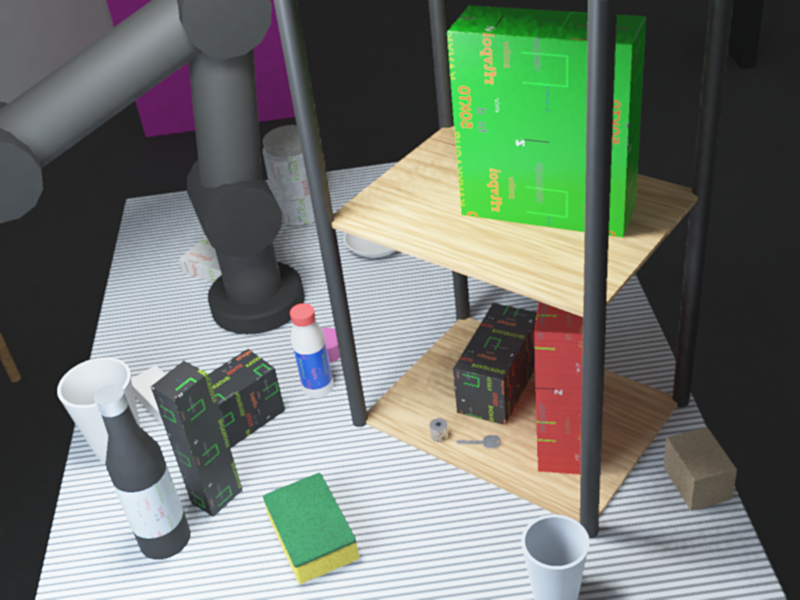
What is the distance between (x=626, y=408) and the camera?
1.234 meters

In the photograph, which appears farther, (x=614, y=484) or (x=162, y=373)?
(x=162, y=373)

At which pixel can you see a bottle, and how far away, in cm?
[141,479], 105.1 cm

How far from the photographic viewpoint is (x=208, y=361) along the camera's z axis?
1391 millimetres

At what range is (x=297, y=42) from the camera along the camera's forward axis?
94.3 cm

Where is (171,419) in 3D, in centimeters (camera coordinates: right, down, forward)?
(-24.7, 12.9, 108.6)

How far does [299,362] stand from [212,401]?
197mm

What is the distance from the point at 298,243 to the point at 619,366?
56.1cm

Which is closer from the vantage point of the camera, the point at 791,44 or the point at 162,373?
the point at 162,373

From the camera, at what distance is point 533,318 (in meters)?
1.266

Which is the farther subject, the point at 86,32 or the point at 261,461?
the point at 86,32

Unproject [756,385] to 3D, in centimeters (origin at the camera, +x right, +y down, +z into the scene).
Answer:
(86.9, 20.8, 244.7)

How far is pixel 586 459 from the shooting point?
3.343 feet

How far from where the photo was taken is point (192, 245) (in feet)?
5.315

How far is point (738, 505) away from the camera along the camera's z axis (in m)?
1.110

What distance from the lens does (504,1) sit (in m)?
4.425

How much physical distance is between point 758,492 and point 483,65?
157.6 cm

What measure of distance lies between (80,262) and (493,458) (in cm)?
228.3
